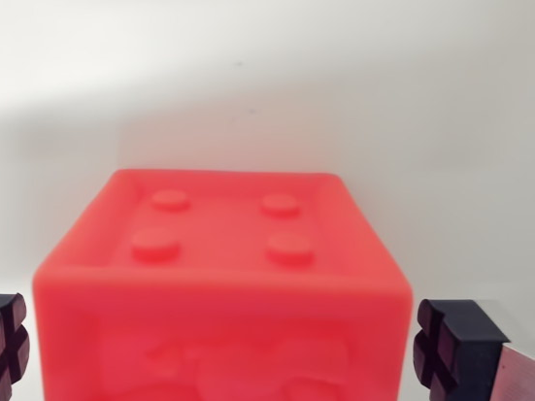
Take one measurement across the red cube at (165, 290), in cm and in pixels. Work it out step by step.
True size ~ 5.4 cm
Endpoints: (33, 290), (411, 290)
Size in the image = 411 - 33 = 378 px
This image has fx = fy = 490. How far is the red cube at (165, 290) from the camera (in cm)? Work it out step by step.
Distance = focal length * true size / size in the image = 490 * 5.4 / 378 = 7.0 cm
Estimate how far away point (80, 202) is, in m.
0.121
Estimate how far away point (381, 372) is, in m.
0.075
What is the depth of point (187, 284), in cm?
7.2
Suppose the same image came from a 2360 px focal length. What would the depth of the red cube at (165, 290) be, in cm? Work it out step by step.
Distance = focal length * true size / size in the image = 2360 * 5.4 / 378 = 33.7 cm
